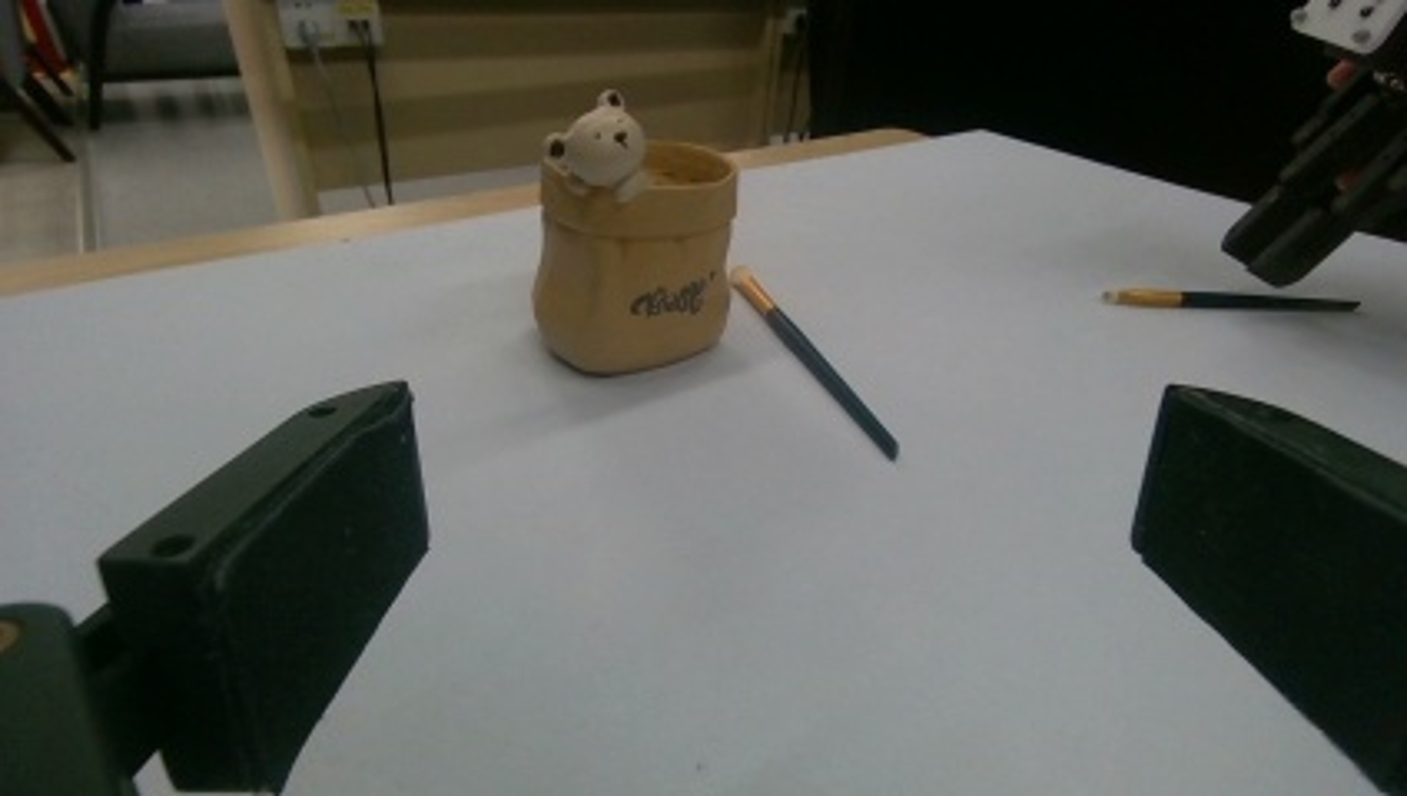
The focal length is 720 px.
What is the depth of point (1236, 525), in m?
0.078
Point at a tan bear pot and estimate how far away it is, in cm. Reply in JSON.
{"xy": [632, 270], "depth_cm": 26.8}
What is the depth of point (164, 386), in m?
0.269
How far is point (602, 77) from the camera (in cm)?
165.4
